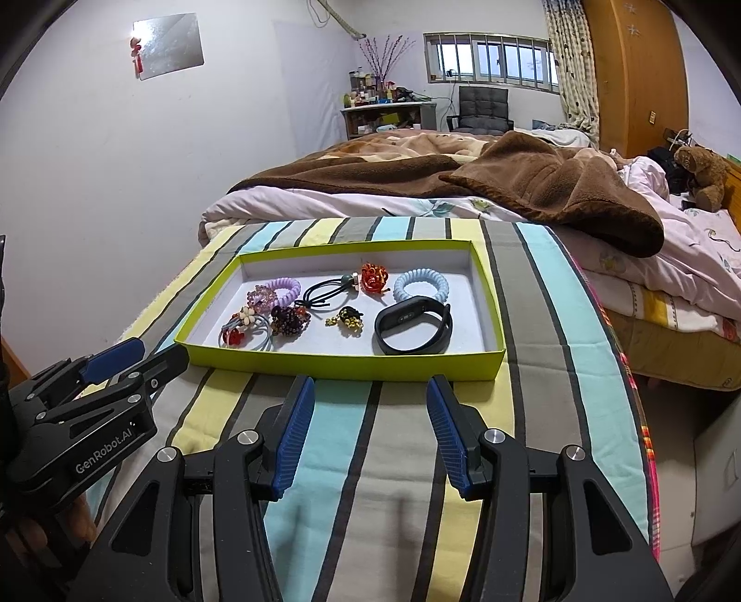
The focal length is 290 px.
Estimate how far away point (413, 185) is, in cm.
69.3
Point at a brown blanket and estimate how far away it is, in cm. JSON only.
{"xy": [544, 182], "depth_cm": 47.5}
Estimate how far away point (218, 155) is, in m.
1.201
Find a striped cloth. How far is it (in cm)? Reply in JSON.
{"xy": [371, 521], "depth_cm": 13.0}
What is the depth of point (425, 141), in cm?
104.1
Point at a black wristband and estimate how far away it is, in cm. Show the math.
Location: (412, 308)
Edges: (374, 326), (452, 324)
Size in pixels = sqrt((452 - 374)^2 + (326 - 324)^2) = 78 px
Physical size: about 6.2 cm
Depth = focal length * physical size / size in pixels = 290 * 6.2 / 78 = 23.1 cm
